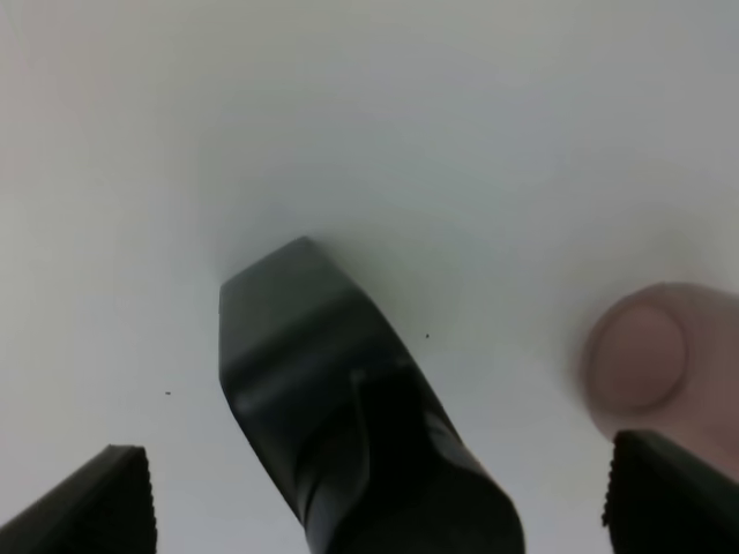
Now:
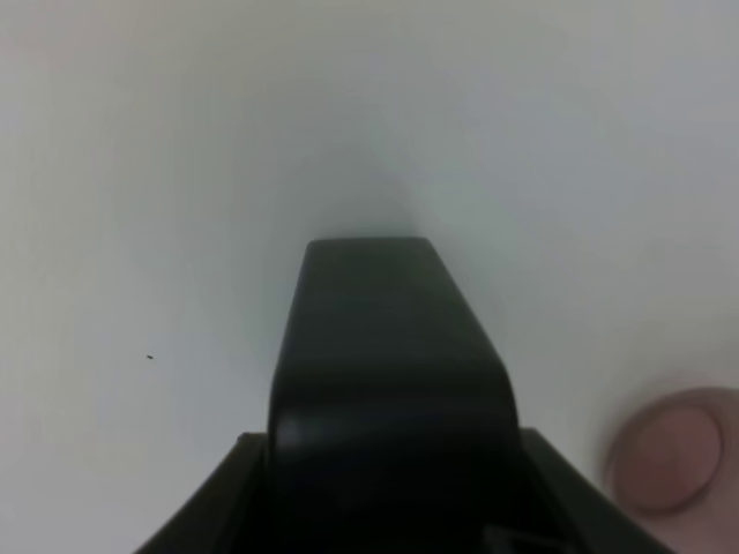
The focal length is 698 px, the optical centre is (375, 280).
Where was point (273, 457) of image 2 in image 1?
on the gripper
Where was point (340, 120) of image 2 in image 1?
[289, 177]
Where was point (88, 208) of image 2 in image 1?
[117, 301]
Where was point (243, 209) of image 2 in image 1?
[234, 268]
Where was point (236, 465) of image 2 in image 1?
on the gripper
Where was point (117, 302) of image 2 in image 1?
[159, 366]
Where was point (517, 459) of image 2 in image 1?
on the gripper
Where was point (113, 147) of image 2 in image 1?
[123, 250]
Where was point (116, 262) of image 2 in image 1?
[150, 336]
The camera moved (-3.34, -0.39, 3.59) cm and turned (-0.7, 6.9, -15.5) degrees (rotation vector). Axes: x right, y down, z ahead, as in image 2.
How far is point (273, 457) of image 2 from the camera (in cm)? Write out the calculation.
Same point in image 1: it moves with the camera, so can't triangulate
Depth ≈ 8.6 cm
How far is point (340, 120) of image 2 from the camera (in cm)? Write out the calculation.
Same point in image 1: (289, 177)
Lens distortion: small
With the camera's turn undone = (289, 177) rotated by (0.7, -6.9, 15.5) degrees = (236, 135)
Parallax in x = 236 - 340 = -104 px
Pixels from centre = 236 - 375 = -139 px
Depth = (focal length * move right - pixels from centre * move ahead) / parallax = (698 * (-3.34) - (-139) * 3.59) / (-104) = (-2331.32 - (-499.01)) / (-104) = -1832.31 / (-104) = 17.6 cm
